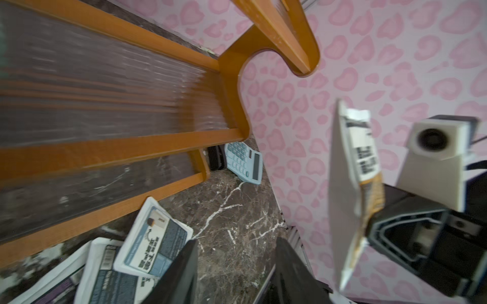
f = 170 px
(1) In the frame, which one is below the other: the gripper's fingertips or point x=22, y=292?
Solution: point x=22, y=292
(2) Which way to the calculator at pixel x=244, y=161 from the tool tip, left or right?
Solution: right
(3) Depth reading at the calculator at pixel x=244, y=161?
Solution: 521 mm
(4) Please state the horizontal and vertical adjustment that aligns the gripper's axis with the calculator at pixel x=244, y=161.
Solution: 19 mm right, then 173 mm down
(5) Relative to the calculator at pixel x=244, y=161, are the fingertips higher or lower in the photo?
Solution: lower
